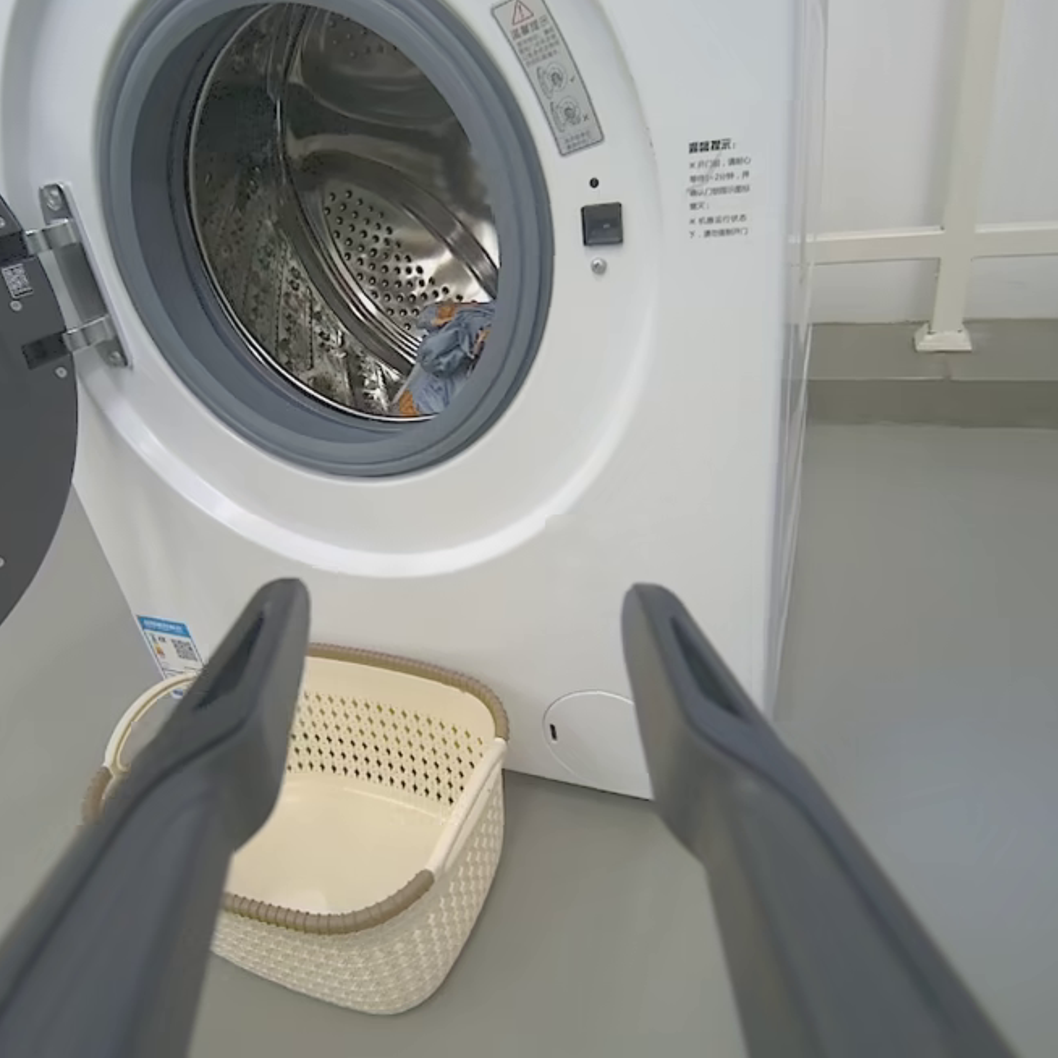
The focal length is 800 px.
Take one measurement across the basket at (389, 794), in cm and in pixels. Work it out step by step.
Actual size ≈ 22.6 cm
Opposite edges: (315, 997), (437, 666)
Size in pixels = √((437 − 315)² + (997 − 666)²) = 353 px
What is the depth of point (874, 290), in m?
1.13
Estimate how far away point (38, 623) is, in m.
1.01
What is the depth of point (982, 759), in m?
0.61
